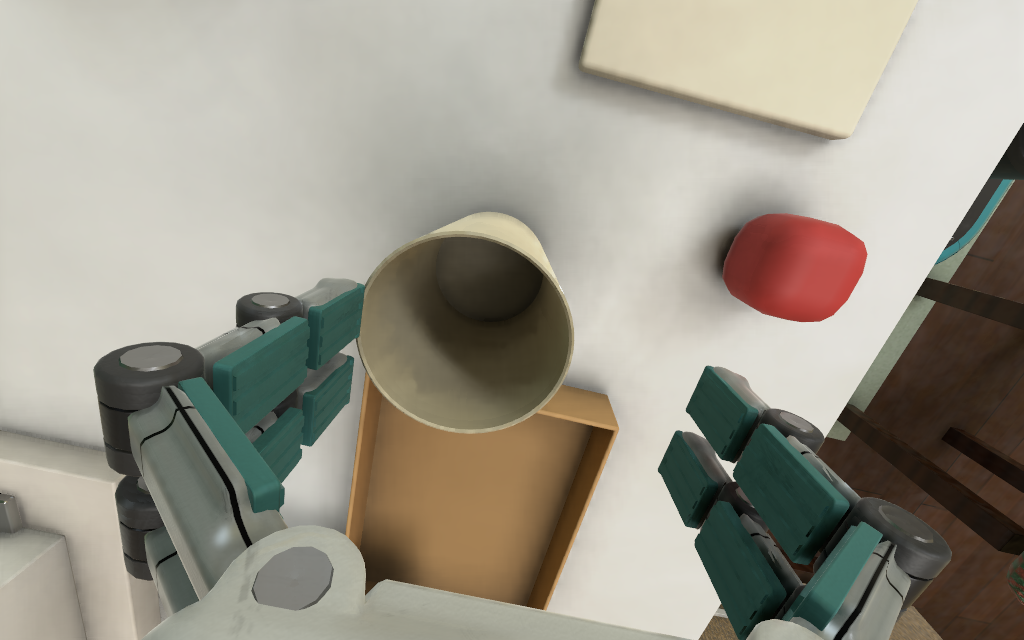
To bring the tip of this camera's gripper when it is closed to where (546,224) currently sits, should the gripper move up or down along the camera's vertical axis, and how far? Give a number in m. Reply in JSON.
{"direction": "up", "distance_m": 0.078}

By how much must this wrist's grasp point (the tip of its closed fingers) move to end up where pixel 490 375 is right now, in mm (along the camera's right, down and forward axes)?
(-14, 3, 41)

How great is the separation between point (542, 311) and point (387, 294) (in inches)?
3.22

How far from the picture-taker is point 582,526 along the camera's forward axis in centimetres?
31.3

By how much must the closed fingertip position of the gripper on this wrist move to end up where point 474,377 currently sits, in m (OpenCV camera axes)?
(-0.021, 0.004, 0.040)

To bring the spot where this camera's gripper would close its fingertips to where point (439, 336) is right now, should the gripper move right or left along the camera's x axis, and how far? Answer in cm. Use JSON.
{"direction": "left", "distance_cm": 4.1}

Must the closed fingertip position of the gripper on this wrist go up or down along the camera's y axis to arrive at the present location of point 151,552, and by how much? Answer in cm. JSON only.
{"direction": "down", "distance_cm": 2.1}

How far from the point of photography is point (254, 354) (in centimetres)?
8.4

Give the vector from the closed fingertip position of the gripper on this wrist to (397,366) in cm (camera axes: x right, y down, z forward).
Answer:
(-5.0, -0.4, 1.6)

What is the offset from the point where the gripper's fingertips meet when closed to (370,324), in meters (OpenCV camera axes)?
(-0.056, -0.021, 0.001)

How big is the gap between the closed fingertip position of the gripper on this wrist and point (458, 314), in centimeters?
10.3

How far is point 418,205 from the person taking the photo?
9.11 inches

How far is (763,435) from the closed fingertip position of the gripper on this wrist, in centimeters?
7.5

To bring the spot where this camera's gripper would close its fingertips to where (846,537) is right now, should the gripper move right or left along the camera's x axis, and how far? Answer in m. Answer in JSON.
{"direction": "right", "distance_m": 0.060}

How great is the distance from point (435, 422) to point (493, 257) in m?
0.110

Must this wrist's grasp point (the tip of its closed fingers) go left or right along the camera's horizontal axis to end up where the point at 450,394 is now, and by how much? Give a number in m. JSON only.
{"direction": "left", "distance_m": 0.030}

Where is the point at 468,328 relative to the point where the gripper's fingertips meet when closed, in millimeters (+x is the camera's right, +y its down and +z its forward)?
(-29, -18, 85)

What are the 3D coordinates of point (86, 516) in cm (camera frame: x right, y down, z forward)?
(-30.6, 14.2, 29.1)

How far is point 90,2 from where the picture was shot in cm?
20.2

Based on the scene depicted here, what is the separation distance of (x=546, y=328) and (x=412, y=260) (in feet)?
0.222
